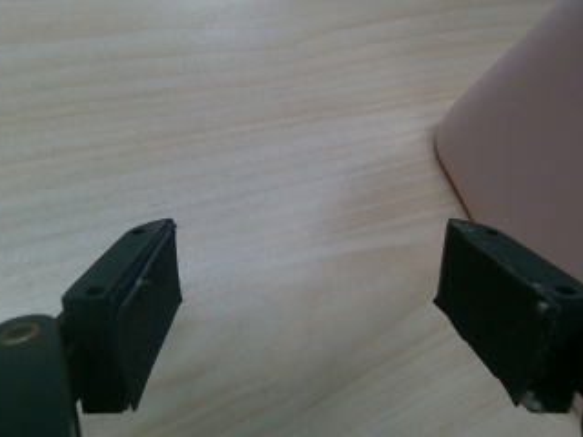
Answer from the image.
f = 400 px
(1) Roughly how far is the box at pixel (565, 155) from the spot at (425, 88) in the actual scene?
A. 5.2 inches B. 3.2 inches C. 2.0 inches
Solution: B
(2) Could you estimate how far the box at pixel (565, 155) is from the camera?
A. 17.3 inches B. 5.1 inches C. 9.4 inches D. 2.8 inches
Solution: B
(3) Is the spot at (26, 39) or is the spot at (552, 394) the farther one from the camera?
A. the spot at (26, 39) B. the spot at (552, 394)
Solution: A
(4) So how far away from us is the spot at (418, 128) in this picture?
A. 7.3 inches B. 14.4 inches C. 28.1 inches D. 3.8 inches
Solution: A
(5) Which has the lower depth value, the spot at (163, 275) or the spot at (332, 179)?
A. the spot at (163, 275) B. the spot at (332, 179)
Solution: A
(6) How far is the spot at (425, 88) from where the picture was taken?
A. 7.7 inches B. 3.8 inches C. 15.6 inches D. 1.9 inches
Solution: A
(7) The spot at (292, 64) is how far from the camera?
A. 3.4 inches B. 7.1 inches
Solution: B
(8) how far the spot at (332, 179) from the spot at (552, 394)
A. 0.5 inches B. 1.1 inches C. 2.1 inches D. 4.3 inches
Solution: D
